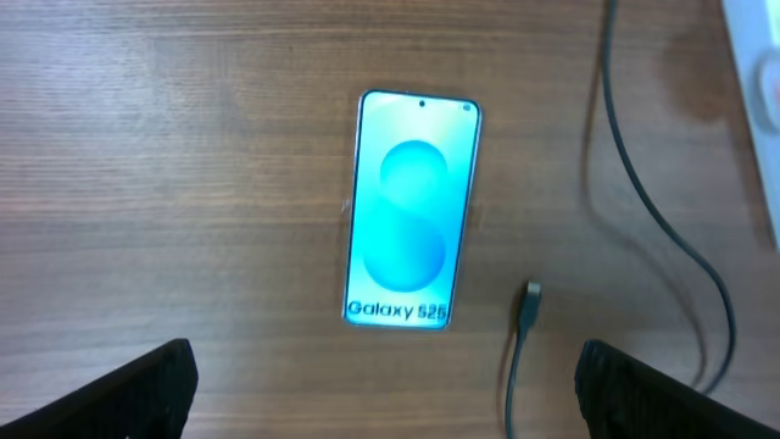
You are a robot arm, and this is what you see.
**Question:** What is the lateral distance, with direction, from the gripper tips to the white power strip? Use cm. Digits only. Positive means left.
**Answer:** -21.5

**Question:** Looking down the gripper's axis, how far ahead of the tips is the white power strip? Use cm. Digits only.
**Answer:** 17.2

